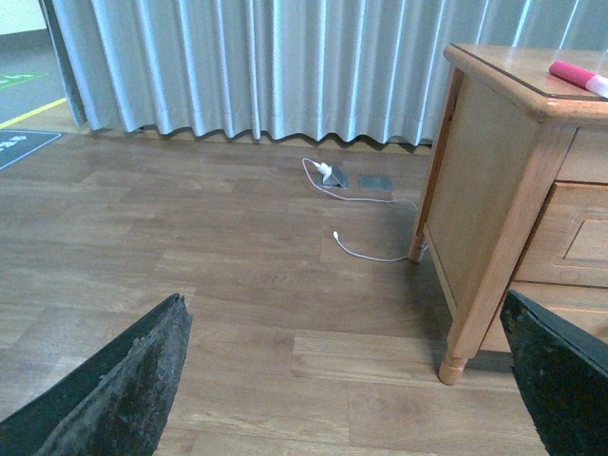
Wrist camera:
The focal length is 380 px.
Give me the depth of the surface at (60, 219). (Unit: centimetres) 111.8 cm
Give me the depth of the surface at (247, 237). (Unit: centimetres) 108.1 cm
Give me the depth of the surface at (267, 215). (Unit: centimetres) 118.3 cm
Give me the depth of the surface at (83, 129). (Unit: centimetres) 173.8 cm
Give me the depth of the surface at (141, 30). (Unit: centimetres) 143.7 cm
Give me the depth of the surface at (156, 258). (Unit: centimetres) 98.6 cm
